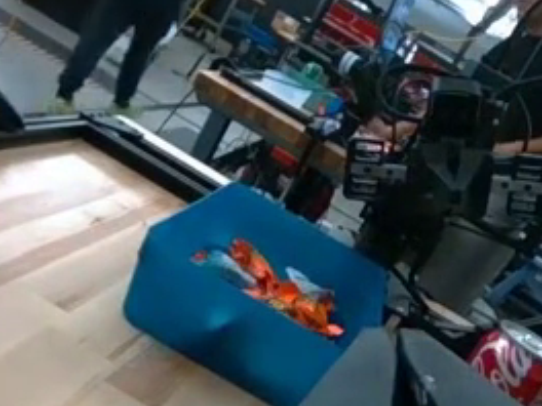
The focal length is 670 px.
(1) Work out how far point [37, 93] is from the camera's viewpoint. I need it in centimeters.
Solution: approx. 392.7cm
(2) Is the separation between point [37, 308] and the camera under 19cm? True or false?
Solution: false
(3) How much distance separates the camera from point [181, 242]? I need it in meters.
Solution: approx. 0.591m
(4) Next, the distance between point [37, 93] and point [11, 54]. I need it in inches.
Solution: approx. 24.2in
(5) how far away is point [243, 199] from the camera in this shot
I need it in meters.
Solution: approx. 0.701m
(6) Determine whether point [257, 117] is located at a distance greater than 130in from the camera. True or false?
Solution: false
